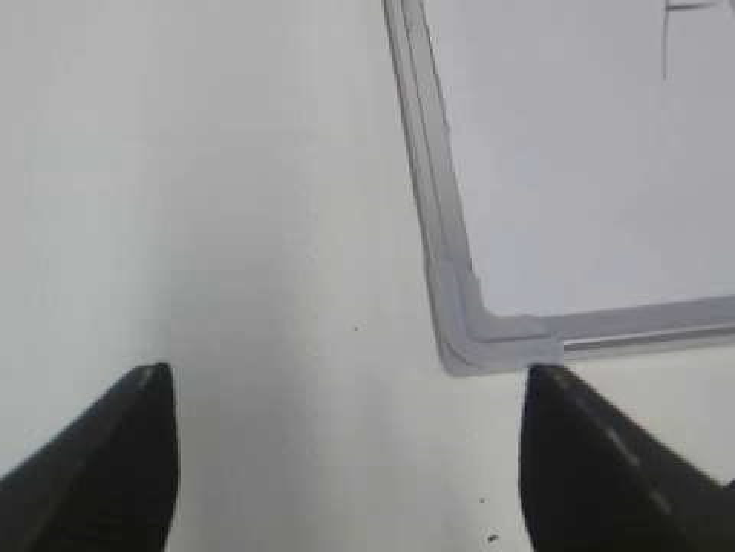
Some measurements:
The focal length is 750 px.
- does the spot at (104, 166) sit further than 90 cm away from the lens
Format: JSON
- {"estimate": false}
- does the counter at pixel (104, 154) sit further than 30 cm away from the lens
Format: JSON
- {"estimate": true}
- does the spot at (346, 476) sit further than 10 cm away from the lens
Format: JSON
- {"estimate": true}
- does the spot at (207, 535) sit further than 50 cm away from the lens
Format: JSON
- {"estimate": false}
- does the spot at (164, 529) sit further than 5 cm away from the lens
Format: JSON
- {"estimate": true}
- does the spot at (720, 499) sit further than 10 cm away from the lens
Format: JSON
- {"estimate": false}
